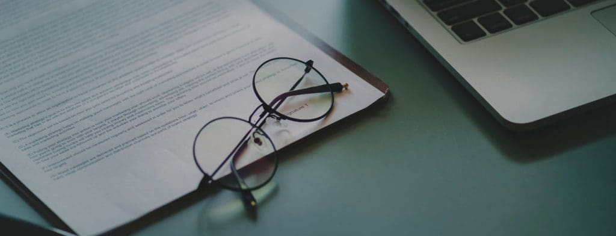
Find the depth of the round eyeglass lens at (235,153). Report lengths in cm. Digits only. 45.1
Now determine: the spot at (252,107) or the spot at (8,11), which is farther from the camera? spot at (8,11)
Tell me the distance from the camera to the spot at (272,107). Report lengths in cm. Digits only. 47.7
Quick one: depth of the eyeglasses at (249,133) in cm? Digits only. 46.1
Distance from the eyeglasses at (249,133) to the spot at (272,107) in cm? Digits only. 2.8
